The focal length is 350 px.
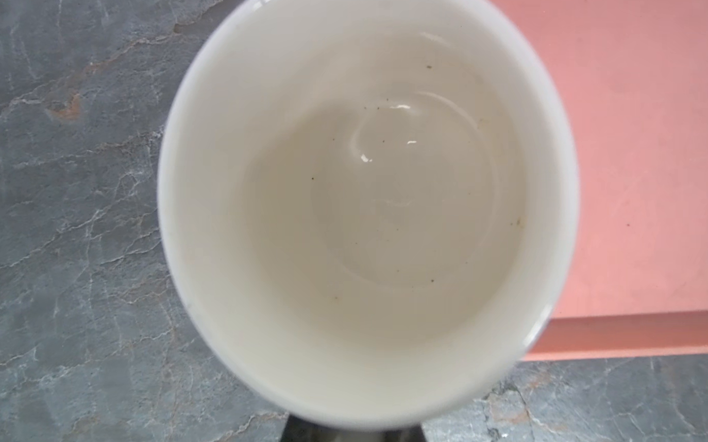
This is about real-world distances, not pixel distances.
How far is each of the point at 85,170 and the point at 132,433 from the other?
0.12 meters

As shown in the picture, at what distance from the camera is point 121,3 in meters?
0.17

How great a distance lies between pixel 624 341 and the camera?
143mm

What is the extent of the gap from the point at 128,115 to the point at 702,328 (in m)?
0.28

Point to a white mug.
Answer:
[363,206]

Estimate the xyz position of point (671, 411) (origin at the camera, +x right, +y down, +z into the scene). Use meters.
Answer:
(0.134, 0.075, 0.152)

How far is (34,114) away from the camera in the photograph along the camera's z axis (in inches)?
7.02

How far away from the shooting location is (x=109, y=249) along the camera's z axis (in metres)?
0.17

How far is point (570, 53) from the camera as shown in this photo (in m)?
0.15

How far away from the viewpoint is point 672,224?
0.15 meters

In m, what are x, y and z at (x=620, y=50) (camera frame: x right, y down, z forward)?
(0.119, -0.071, 0.148)

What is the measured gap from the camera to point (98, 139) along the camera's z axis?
17.5 cm

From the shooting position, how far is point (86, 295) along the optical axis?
6.93 inches

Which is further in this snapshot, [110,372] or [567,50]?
[110,372]

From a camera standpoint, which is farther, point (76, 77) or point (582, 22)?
point (76, 77)

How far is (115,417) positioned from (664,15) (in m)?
0.31

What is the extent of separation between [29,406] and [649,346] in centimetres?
28.2
